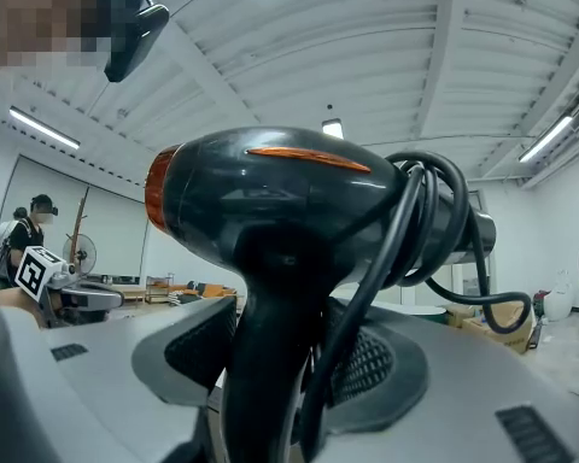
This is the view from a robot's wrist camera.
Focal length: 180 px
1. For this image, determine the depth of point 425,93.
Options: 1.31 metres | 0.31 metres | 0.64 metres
1.31 metres
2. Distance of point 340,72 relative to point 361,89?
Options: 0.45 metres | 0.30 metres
0.30 metres
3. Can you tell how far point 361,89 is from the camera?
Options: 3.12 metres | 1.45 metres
1.45 metres
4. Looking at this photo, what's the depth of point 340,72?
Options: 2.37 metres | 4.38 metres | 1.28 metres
1.28 metres
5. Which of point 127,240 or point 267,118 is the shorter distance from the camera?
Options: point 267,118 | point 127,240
point 267,118
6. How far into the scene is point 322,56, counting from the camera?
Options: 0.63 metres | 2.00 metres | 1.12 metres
1.12 metres
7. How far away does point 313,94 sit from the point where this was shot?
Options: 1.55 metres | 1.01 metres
1.55 metres
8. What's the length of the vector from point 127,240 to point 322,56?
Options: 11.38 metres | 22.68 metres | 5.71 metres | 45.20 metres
5.71 metres
